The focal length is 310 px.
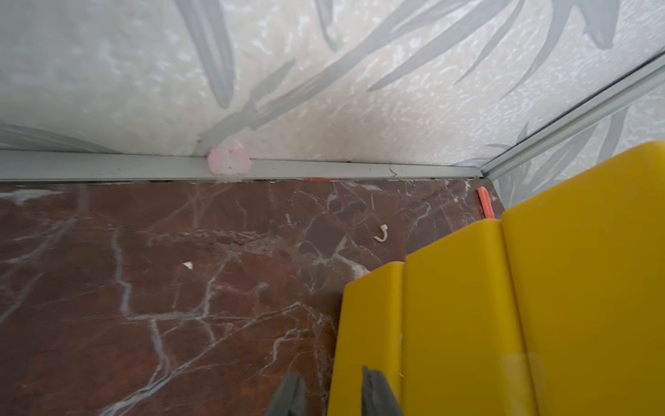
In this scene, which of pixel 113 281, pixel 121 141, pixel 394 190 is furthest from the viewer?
pixel 394 190

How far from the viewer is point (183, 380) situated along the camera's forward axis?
0.610 feet

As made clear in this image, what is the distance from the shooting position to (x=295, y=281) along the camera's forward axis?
0.26m

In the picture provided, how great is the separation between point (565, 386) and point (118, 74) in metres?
0.27

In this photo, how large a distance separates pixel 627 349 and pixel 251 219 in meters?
0.23

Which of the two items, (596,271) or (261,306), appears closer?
(596,271)

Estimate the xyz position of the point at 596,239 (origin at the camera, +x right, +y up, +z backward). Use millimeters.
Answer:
(108, -12, -125)

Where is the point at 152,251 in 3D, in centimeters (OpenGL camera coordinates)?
(-12.1, -2.8, -20.7)

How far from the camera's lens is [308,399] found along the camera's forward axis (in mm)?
225

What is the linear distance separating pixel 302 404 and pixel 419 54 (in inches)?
10.99

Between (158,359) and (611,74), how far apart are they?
686mm

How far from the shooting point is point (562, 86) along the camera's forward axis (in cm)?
46.7

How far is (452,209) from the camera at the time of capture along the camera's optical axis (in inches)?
18.88

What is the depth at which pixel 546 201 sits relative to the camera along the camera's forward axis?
14.7 cm

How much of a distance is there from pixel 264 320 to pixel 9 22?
0.21m

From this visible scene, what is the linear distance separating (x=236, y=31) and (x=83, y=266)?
162 millimetres

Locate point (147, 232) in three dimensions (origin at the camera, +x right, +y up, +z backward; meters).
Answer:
(-0.126, -0.016, -0.209)

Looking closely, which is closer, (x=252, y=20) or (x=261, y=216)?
(x=252, y=20)

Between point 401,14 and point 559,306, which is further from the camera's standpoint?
point 401,14

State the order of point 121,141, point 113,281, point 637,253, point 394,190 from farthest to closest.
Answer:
point 394,190
point 121,141
point 113,281
point 637,253

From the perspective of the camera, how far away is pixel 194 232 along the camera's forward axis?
8.98 inches

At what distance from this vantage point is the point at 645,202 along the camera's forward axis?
0.12 meters

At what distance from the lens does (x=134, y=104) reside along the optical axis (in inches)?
8.28
